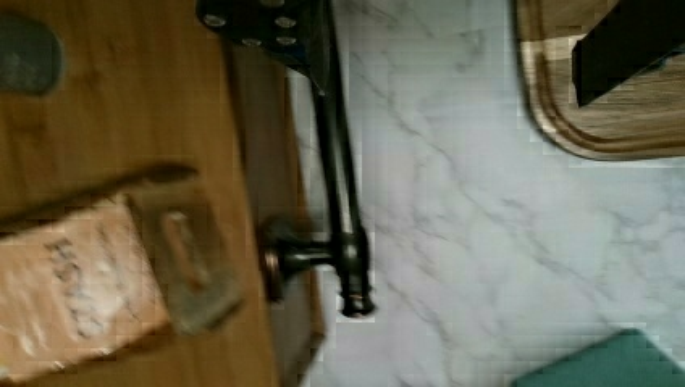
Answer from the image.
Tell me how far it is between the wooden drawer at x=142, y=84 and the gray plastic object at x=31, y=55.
Around 5.5 cm.
